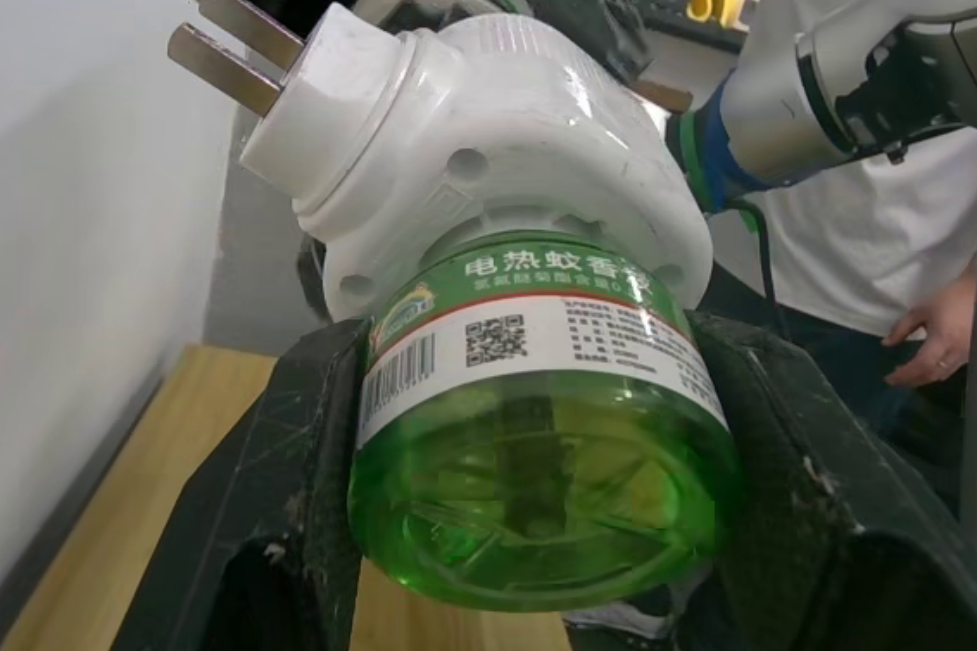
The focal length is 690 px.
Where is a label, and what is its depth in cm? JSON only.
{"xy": [510, 306], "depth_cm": 7.3}
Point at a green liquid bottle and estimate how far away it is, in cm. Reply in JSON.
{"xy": [548, 465], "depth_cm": 6.8}
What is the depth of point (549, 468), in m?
0.068
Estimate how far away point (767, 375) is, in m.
0.074
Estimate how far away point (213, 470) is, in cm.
6.6
